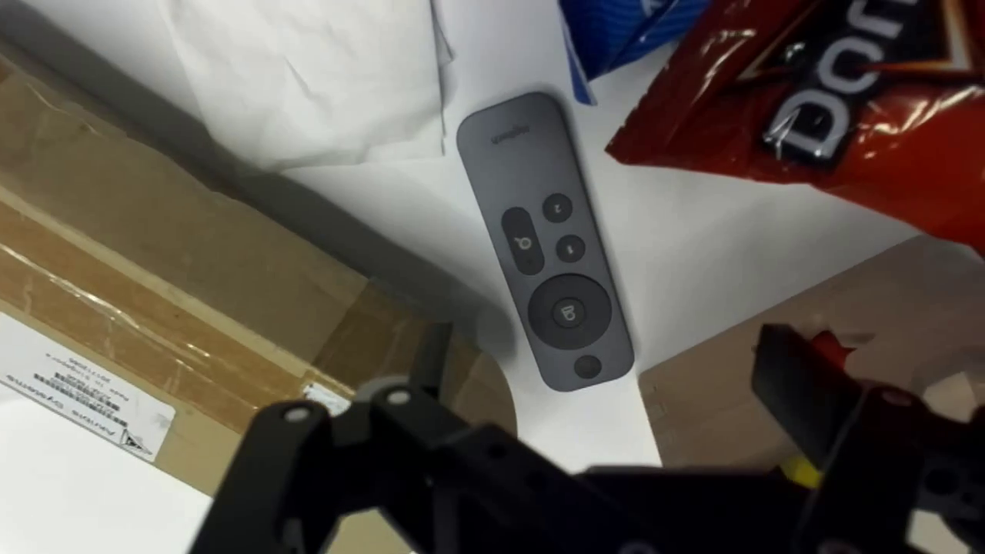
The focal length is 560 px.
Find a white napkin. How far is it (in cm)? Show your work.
Location: (315, 78)
Endpoints: (188, 85), (439, 85)
Size in pixels = 439 − 188 = 251 px
Actual size ≈ 10.3 cm
Distance = focal length × actual size / size in pixels = 560 × 10.3 / 251 = 23.0 cm
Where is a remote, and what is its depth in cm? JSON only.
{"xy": [542, 177], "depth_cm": 24.2}
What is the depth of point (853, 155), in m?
0.166
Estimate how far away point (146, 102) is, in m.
0.247
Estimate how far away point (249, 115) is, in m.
0.238
